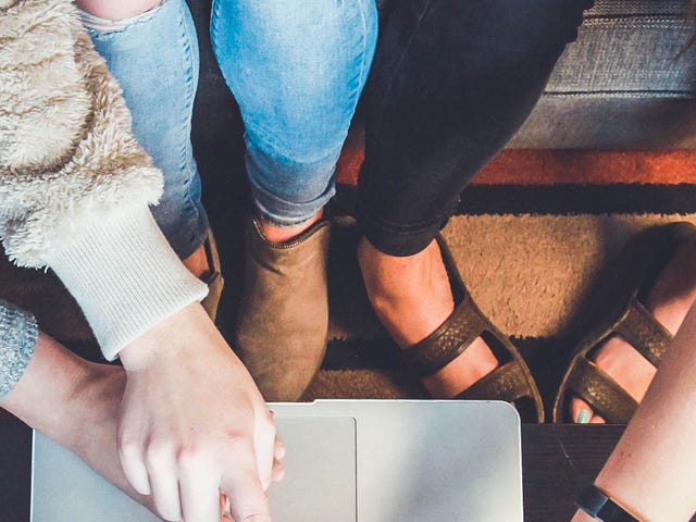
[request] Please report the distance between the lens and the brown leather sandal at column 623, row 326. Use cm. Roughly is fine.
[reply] 108 centimetres
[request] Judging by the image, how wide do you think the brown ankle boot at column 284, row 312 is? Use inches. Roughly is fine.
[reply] 3 inches
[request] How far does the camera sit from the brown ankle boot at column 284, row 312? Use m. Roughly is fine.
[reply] 1.03 metres
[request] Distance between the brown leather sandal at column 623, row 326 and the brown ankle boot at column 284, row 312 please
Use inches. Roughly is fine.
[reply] 14 inches
